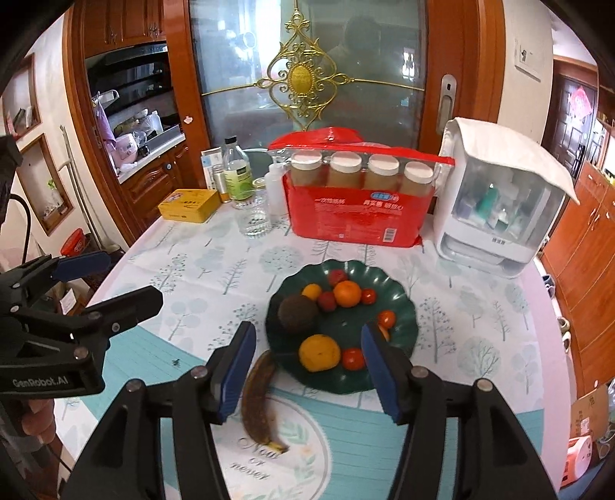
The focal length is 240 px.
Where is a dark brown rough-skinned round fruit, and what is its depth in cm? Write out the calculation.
Position in the image: (298, 313)
Endpoints: (293, 334), (302, 295)
Size in the image = sqrt((302 - 293)^2 + (334 - 295)^2) = 40 px
Real size ≈ 5.9 cm
Depth = focal length * real size / size in the image = 240 * 5.9 / 40 = 35.4 cm
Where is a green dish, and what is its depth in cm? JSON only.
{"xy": [342, 325], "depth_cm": 36.6}
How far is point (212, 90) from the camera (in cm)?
49.4
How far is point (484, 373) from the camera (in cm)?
28.0
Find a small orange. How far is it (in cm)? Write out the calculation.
Position in the image: (346, 292)
Endpoints: (333, 294), (361, 294)
Size in the image = 361 - 333 = 28 px
Real size ≈ 4.5 cm
Depth = focal length * real size / size in the image = 240 * 4.5 / 28 = 38.6 cm
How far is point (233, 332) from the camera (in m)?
0.370
